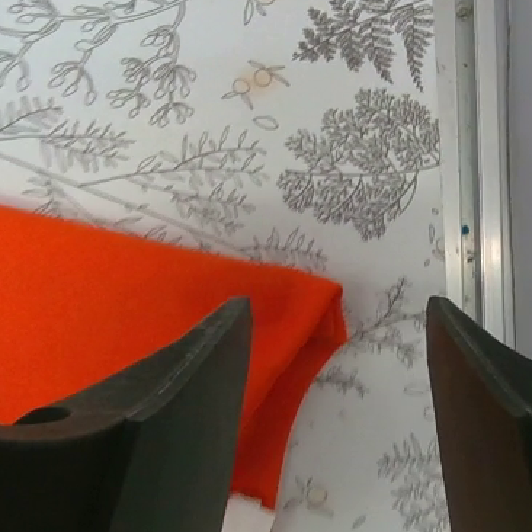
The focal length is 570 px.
Prompt: What forward distance along the gripper's pointing direction separates the fingertips from the orange cloth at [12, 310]? Reply in plain English.
Response: The orange cloth: 2.6 cm.

Prompt: Do I correct left or right to get aligned with the orange cloth? Reply in plain English.
Response: Left!

